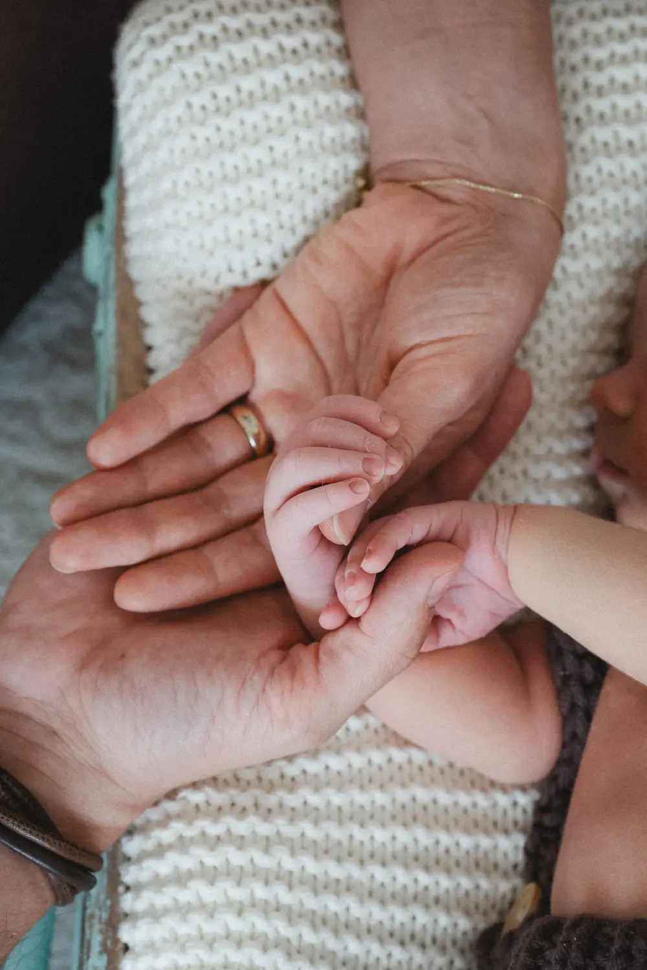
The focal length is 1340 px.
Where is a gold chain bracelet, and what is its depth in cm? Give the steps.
Location: (468, 184)
Opposite edges: (357, 176), (559, 213)
Size in pixels = sqrt((559 - 357)**2 + (213 - 176)**2) = 205 px
True size ~ 6.0 cm
Distance = focal length * true size / size in pixels = 1340 * 6.0 / 205 = 39.2 cm
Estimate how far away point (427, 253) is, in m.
0.38
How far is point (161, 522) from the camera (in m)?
0.36
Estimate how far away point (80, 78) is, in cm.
43.3
